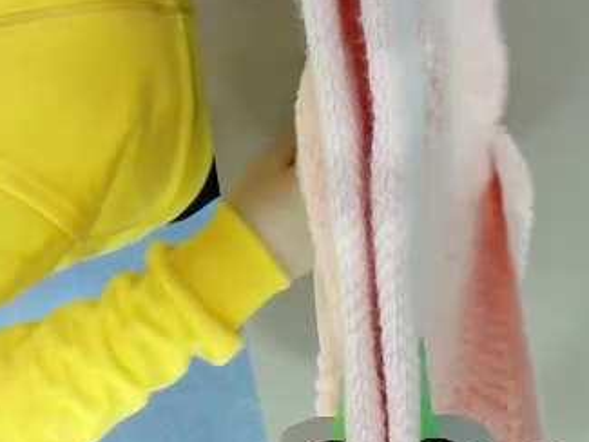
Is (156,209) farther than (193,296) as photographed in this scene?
Yes

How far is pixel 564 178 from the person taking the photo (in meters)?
0.475

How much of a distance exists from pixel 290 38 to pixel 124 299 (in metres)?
0.259

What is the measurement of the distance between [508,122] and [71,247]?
0.370 m

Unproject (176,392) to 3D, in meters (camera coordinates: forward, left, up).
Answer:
(1.901, 0.358, -0.506)

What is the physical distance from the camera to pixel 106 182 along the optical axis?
1.758 feet

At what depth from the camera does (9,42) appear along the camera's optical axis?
1.401 feet

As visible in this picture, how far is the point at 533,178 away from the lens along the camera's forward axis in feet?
1.592

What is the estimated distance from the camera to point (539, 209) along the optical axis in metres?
0.488

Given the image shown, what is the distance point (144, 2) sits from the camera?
52.6cm

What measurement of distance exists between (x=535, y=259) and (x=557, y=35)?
0.179 meters

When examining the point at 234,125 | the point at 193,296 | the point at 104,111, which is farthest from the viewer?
the point at 234,125

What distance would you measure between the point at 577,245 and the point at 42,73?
16.85 inches

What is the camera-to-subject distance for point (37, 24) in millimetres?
442

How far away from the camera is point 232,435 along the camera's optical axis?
184.7 cm

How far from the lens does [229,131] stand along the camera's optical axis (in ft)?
1.960

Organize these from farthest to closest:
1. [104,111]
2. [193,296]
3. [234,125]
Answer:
[234,125] > [104,111] > [193,296]

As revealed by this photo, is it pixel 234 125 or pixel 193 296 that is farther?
pixel 234 125

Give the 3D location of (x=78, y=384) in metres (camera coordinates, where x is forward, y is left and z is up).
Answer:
(0.441, 0.155, -0.115)

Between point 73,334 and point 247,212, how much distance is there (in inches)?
6.07

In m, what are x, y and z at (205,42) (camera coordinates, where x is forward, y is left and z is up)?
(0.585, 0.084, 0.162)

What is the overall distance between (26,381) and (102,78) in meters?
0.237
